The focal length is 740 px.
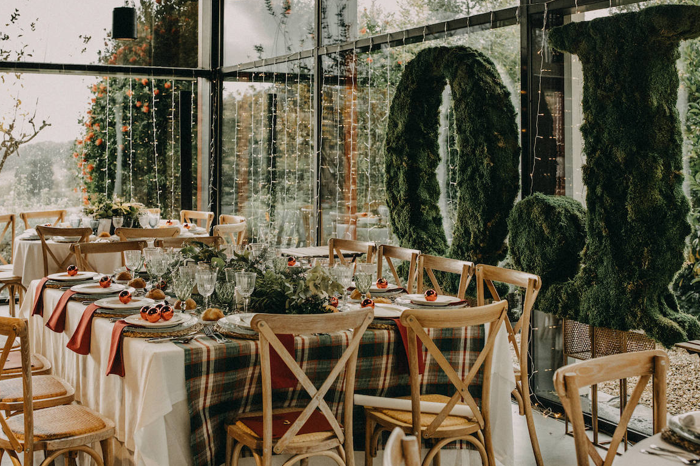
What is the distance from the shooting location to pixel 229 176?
8.59m

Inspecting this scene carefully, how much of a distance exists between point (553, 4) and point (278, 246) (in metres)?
3.91

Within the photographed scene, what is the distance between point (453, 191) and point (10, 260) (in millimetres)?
5254

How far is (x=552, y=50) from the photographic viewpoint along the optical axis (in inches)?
182

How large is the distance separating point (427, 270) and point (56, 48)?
568cm

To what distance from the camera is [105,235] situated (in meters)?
5.92

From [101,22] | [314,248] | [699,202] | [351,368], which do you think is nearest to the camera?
[351,368]

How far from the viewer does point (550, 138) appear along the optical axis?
4.70m

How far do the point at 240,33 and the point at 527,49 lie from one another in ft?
14.8

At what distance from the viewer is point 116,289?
356cm

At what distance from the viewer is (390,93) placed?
5.94 metres

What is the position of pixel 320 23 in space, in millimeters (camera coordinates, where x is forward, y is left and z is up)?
(6875, 274, 1964)

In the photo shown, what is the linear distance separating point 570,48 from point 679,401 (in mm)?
2068

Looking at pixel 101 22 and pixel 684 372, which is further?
pixel 101 22

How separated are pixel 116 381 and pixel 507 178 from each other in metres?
2.82

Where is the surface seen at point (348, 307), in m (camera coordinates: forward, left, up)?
(3.31, 0.01, -0.33)

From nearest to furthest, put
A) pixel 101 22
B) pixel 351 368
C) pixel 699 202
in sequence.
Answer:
pixel 351 368, pixel 699 202, pixel 101 22

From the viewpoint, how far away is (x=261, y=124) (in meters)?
7.81

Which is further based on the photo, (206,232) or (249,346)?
(206,232)

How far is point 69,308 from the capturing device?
3.33 meters

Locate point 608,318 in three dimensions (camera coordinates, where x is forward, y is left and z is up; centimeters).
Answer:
(409, -142, -47)

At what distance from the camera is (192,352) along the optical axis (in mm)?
2632

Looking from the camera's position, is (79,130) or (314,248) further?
(79,130)
